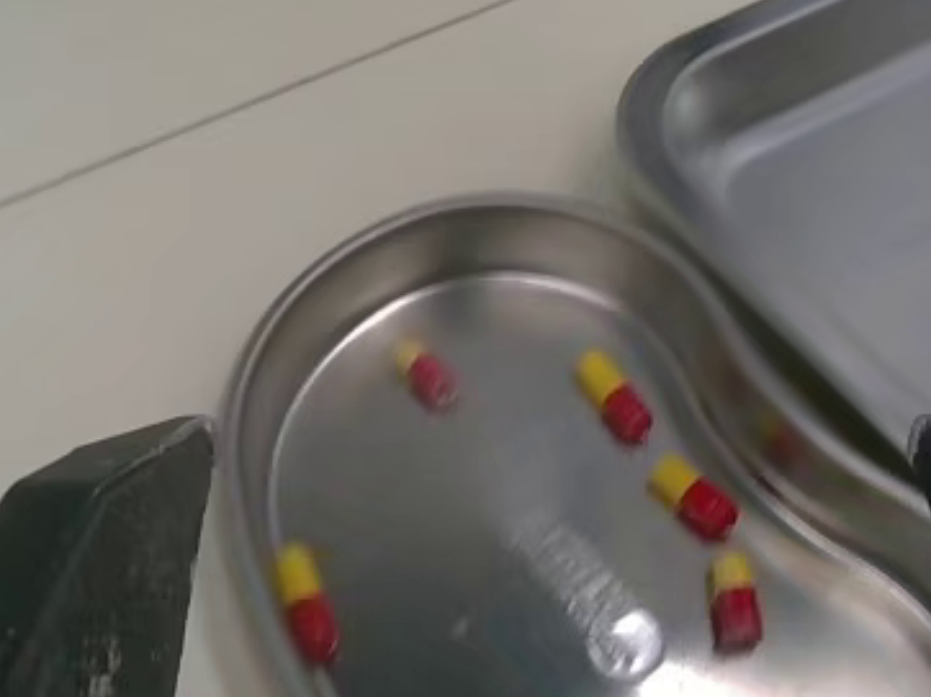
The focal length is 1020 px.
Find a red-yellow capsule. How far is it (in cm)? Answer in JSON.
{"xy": [309, 615], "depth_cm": 18.9}
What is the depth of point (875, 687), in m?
0.186
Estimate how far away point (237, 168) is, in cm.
28.0
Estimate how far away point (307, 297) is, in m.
0.225
